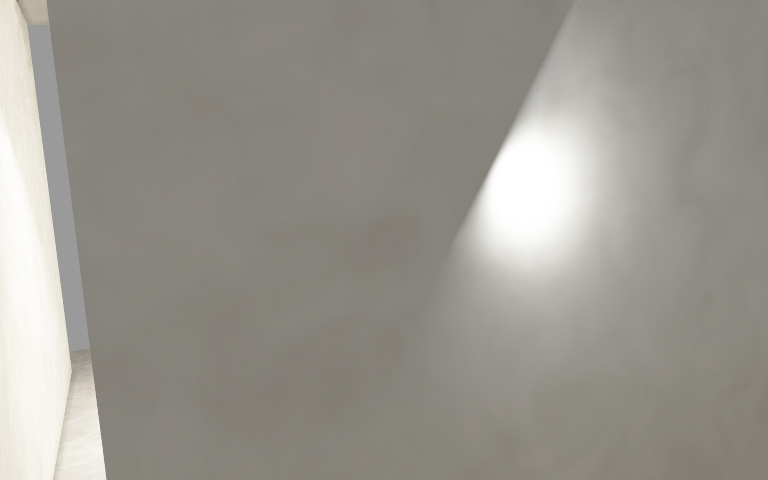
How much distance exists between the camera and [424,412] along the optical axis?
1.987m

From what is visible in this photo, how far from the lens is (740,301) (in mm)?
2533

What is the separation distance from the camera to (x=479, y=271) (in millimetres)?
2034

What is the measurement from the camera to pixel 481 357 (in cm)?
205.8

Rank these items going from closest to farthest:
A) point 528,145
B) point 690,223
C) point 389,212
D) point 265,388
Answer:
point 265,388, point 389,212, point 528,145, point 690,223

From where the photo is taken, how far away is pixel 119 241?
1.601 m

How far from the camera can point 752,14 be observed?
245.2 centimetres

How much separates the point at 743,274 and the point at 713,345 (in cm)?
31.1

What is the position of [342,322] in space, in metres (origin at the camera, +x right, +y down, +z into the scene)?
(-0.121, 0.240, 1.857)

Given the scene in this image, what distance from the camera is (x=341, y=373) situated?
1.866 meters

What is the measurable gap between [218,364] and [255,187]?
488 millimetres

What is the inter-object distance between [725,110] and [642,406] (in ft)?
3.814

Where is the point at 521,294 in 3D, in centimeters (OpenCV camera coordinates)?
(45.4, 18.0, 210.5)

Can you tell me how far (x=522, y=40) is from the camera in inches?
80.34

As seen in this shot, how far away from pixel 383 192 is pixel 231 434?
80.2 cm

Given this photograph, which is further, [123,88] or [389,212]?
[389,212]

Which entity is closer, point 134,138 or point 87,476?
point 134,138

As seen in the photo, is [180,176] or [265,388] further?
[265,388]

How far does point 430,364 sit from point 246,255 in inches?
26.44

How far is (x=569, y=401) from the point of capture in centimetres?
221.7

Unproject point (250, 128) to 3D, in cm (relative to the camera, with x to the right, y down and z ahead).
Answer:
(-35.8, -29.9, 171.3)

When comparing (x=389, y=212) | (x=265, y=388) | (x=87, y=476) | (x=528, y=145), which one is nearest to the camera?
(x=265, y=388)

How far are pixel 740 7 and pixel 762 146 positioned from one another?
0.542 metres
